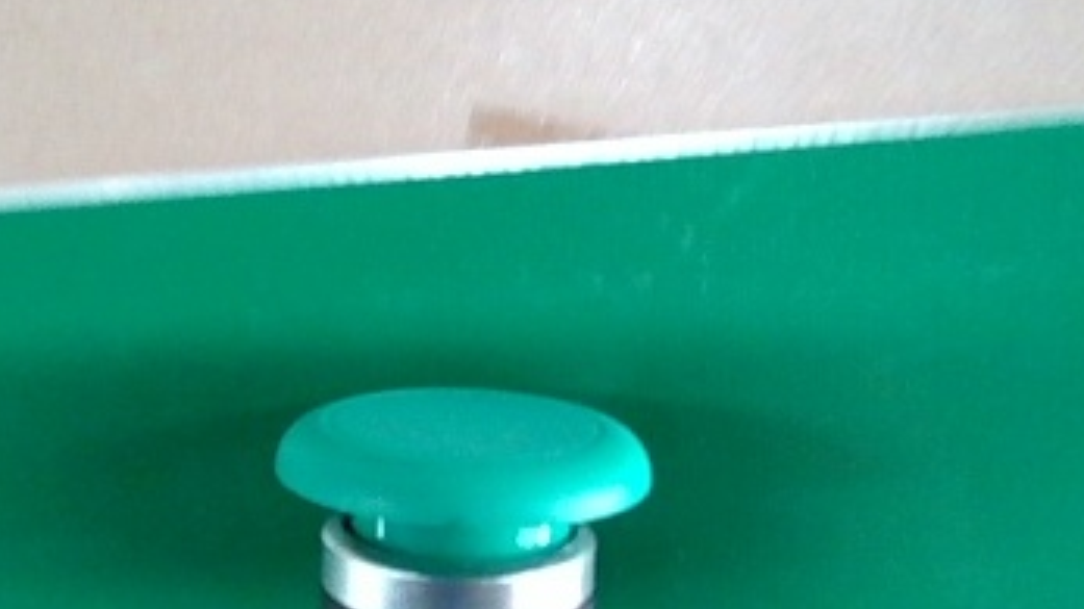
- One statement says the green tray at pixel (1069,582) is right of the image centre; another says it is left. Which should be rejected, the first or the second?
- the second
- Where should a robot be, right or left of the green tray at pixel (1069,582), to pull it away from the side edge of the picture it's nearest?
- left
